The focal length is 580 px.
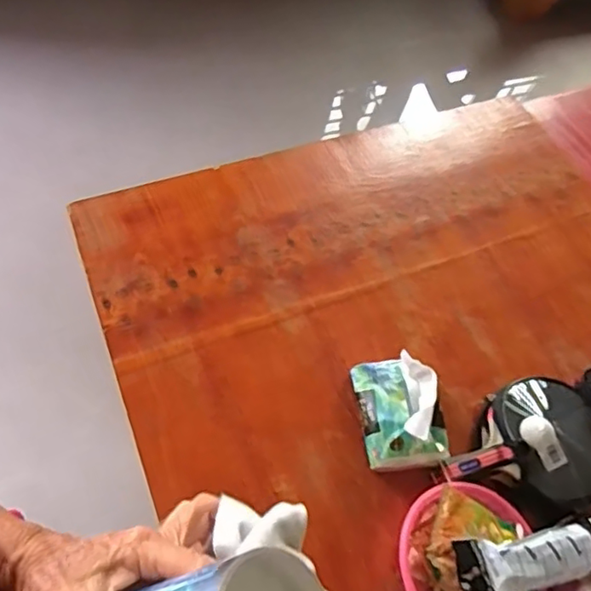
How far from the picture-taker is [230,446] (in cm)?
77.1

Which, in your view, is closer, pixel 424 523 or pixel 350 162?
pixel 424 523

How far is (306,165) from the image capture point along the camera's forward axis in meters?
1.016

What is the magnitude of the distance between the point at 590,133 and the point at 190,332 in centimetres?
92.2

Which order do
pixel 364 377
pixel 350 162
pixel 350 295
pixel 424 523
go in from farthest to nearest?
pixel 350 162
pixel 350 295
pixel 364 377
pixel 424 523

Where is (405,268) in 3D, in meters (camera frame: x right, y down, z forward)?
(0.176, -0.047, 0.962)

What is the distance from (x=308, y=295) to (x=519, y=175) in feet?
1.622

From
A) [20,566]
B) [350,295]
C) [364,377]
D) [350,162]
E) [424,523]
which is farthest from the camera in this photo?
[350,162]

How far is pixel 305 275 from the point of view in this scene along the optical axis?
0.917 m

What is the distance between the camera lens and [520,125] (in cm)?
117.7

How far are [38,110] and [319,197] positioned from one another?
1.311 metres

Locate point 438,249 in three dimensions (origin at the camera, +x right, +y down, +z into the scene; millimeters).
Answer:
(235, -79, 987)

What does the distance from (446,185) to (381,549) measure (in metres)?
0.613

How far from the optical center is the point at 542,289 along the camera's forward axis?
38.35 inches

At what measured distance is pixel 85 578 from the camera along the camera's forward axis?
31.9cm

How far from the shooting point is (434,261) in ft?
3.205

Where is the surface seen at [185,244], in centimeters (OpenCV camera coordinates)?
(-17.6, -8.1, 89.4)

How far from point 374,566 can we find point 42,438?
2.519 feet

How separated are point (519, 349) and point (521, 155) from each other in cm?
41.4

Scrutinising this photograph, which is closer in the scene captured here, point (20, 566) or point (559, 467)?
point (20, 566)

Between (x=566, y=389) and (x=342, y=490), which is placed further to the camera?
(x=566, y=389)

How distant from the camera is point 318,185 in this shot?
100.6cm

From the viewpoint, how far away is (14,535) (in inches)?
13.48
